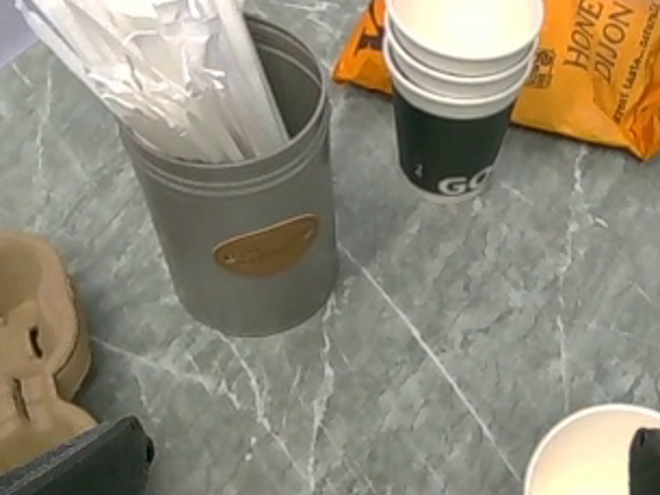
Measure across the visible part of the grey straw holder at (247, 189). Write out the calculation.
Physical size ≈ 9.6 cm
Edges: (152, 214), (329, 150)
Size in the image = √((329 − 152)² + (214 − 150)²) = 188 px
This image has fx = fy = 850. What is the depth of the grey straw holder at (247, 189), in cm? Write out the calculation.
Depth = focal length × physical size / size in the image = 850 × 9.6 / 188 = 43.4 cm
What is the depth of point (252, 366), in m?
0.51
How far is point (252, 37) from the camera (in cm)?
44.6
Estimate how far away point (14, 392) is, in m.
0.42
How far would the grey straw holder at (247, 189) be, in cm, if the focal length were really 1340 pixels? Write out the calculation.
Depth = focal length × physical size / size in the image = 1340 × 9.6 / 188 = 68.4 cm
